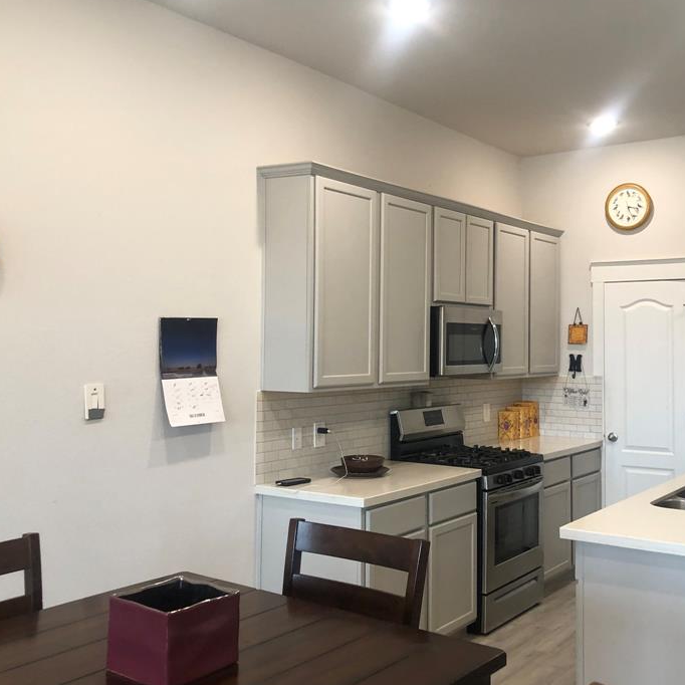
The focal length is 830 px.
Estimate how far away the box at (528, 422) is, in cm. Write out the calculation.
Edge pixels: (524, 400), (533, 437)
Real size ≈ 29.0 cm
Size in the image = √((533 - 524)² + (437 - 400)²) = 38 px
Depth = focal length × real size / size in the image = 830 × 29.0 / 38 = 633.4 cm
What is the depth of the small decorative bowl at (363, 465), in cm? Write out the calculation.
Edge pixels: (341, 464), (385, 464)
Real size ≈ 22.8 cm
Size in the image = 385 - 341 = 44 px
Depth = focal length × real size / size in the image = 830 × 22.8 / 44 = 430.1 cm
